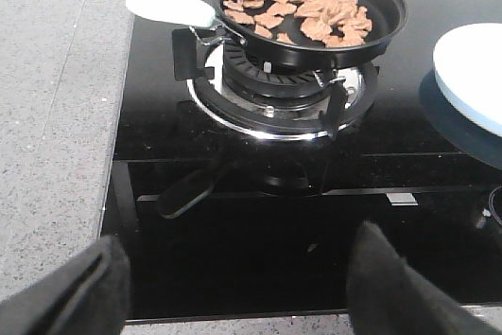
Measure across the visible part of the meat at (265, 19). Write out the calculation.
Physical size ≈ 2.2 cm
Opposite edges: (255, 16), (279, 24)
Size in the image = √((279 − 255)² + (24 − 16)²) = 25 px
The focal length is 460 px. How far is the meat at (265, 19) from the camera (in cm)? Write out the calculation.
Depth = focal length × physical size ÷ size in the image = 460 × 2.2 ÷ 25 = 40.5 cm
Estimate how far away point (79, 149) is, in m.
0.379
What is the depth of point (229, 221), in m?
0.335
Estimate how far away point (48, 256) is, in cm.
31.1
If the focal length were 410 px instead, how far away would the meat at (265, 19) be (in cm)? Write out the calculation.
Depth = focal length × physical size ÷ size in the image = 410 × 2.2 ÷ 25 = 36.1 cm
